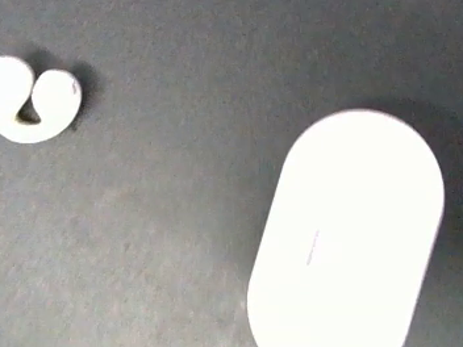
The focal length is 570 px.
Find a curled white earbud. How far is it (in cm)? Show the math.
Position in the image: (8, 87)
Opposite edges: (15, 140), (34, 72)
Size in pixels = √((34 − 15)² + (140 − 72)²) = 71 px
Physical size ≈ 2.0 cm
Distance from the camera = focal length × physical size ÷ size in pixels = 570 × 2.0 ÷ 71 = 16.1 cm
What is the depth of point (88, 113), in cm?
16.2
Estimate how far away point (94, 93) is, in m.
0.162
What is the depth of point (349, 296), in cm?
13.4
